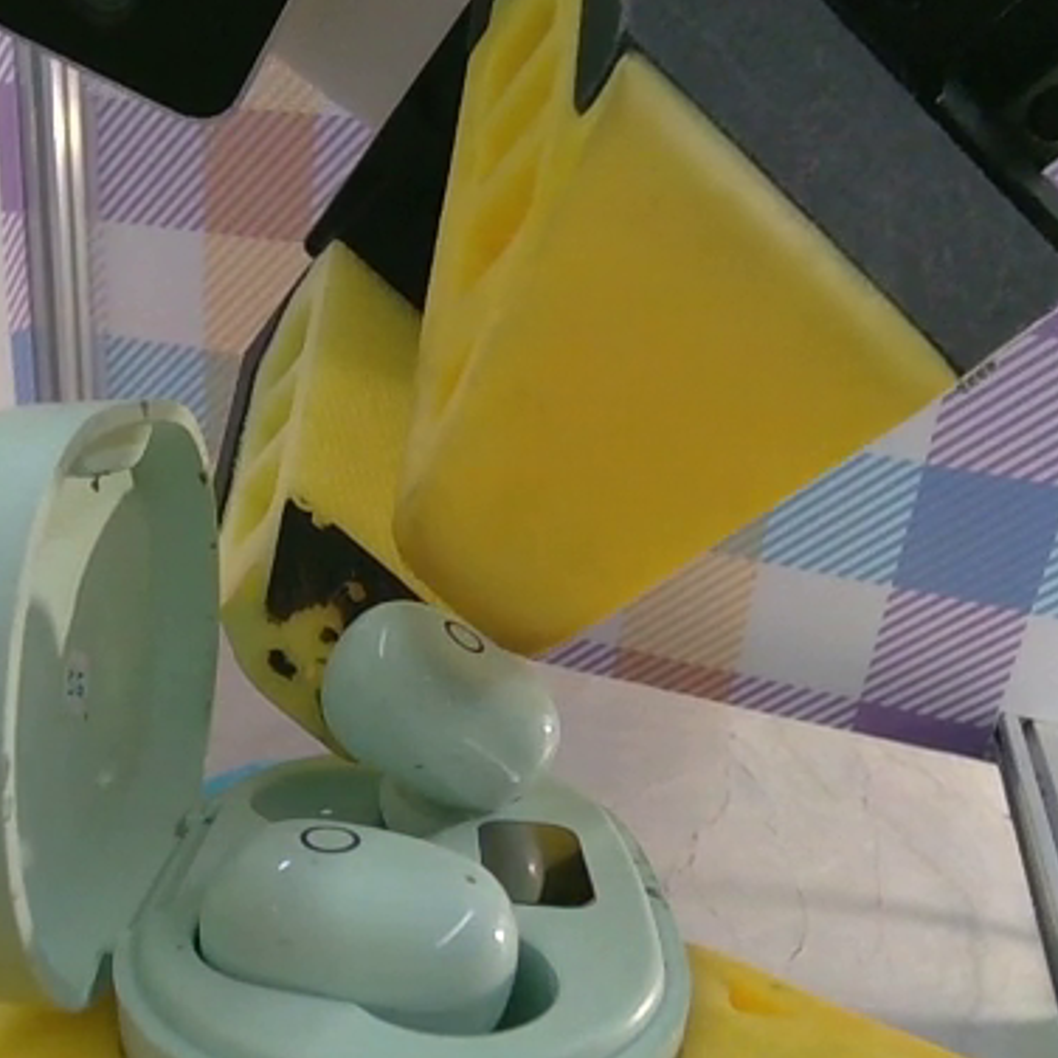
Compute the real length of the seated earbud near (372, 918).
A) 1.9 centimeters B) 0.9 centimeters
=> A) 1.9 centimeters
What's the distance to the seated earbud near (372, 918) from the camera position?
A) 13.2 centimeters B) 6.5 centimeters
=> B) 6.5 centimeters
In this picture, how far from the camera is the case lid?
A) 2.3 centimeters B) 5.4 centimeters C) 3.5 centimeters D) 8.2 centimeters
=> D) 8.2 centimeters
